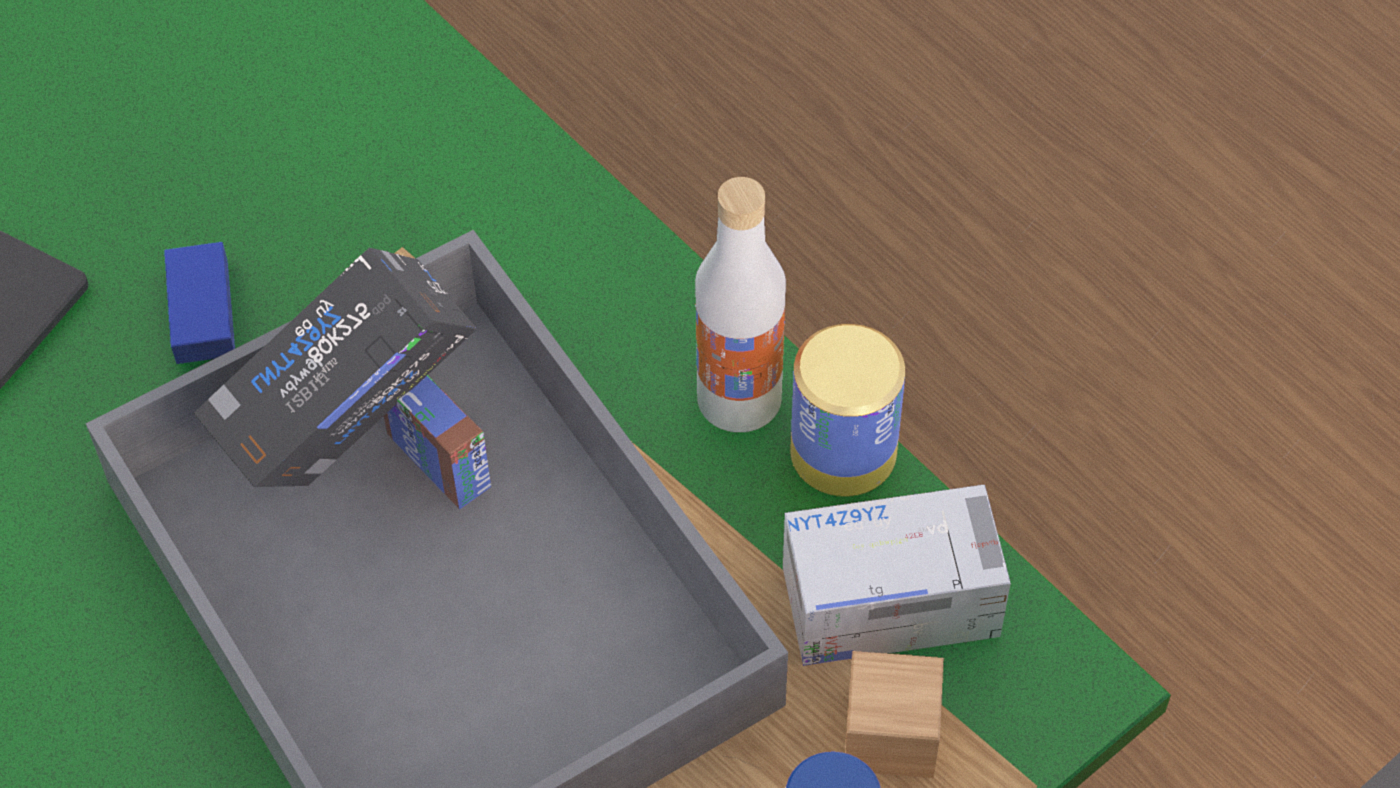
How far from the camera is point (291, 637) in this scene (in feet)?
5.55

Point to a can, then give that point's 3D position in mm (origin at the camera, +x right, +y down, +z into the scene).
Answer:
(846,409), at (96, 10, 1664)

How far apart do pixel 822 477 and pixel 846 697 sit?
0.519 ft

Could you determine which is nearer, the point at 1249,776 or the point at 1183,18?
the point at 1249,776

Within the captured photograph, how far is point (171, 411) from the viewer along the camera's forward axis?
68.18 inches

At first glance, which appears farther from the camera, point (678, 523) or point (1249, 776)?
point (1249, 776)

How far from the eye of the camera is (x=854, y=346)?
169.1 centimetres

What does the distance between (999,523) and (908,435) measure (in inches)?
5.71

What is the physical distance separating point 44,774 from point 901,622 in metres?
0.56

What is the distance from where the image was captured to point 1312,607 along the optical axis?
8.691 ft

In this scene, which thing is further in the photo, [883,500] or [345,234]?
[345,234]

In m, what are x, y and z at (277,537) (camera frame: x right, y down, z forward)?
(-0.289, 0.098, 1.736)

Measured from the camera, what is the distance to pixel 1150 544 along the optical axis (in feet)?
8.83

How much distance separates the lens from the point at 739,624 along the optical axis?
1.64 meters

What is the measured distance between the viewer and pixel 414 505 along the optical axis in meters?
1.75

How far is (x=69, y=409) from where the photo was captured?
180.0cm

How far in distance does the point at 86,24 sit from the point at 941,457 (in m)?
1.12

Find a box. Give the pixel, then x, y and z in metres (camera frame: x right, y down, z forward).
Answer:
(441, 441), at (-0.173, 0.032, 1.692)

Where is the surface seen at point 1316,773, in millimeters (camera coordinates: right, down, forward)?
(619, 381, 2544)
